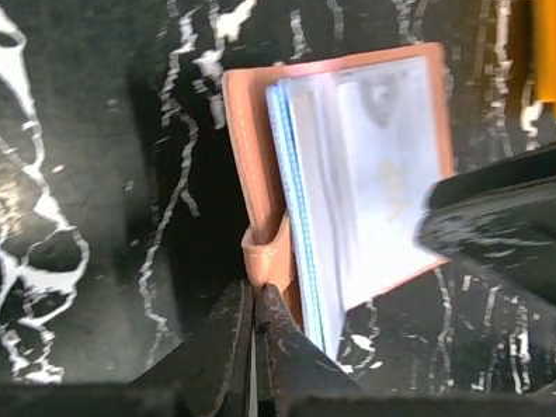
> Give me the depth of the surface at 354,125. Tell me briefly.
21.6 centimetres.
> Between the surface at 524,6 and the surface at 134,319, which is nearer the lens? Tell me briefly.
Going with the surface at 134,319.
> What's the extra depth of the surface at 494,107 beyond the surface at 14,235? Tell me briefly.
Approximately 15.0 centimetres.
